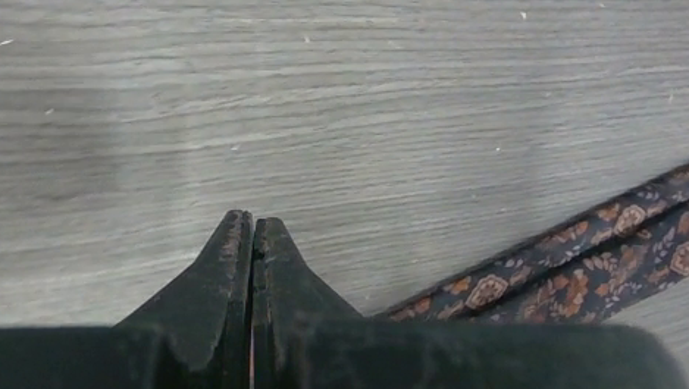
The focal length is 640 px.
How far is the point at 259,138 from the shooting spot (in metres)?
0.204

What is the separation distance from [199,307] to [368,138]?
0.480ft

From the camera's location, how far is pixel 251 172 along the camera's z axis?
205 millimetres

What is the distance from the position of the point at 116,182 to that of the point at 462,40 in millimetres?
136

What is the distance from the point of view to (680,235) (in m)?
0.320

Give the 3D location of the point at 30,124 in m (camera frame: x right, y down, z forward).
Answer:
(-0.087, -0.019, 0.165)

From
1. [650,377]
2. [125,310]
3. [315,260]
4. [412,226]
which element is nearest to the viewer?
[650,377]

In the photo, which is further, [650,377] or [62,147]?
[62,147]

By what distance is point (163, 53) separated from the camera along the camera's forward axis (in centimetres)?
18.1

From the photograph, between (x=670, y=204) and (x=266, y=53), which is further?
(x=670, y=204)

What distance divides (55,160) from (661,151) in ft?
0.888

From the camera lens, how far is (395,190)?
0.780ft

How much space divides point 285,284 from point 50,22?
0.113 meters

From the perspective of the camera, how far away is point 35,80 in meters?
0.163

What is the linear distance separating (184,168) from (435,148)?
0.098m

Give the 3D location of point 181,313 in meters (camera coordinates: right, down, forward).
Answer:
(-0.022, 0.016, 0.085)

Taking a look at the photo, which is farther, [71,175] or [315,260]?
[315,260]

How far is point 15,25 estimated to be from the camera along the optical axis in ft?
0.517

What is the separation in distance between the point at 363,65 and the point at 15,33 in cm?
11.2

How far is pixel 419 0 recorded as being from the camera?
225 millimetres

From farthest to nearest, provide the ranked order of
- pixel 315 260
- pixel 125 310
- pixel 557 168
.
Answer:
pixel 557 168, pixel 315 260, pixel 125 310

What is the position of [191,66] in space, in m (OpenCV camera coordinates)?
(-0.046, -0.039, 0.186)

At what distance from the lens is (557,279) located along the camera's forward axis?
284 mm
